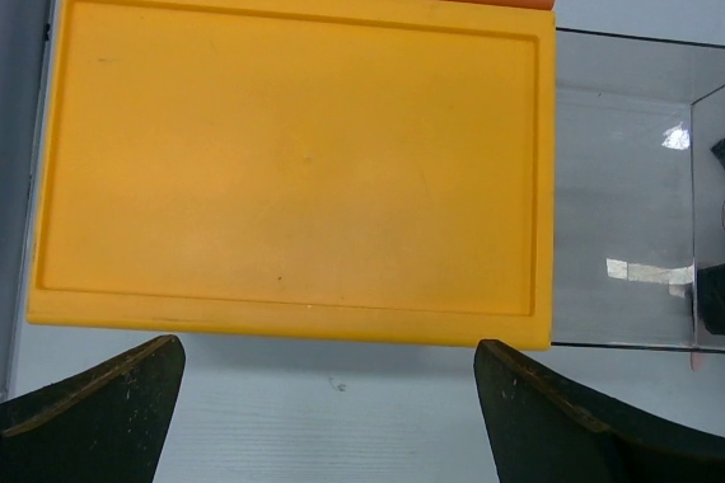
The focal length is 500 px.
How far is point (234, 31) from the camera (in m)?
0.228
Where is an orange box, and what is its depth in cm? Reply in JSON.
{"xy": [288, 165], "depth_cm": 22.4}
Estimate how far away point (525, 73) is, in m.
0.234
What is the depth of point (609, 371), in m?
0.458
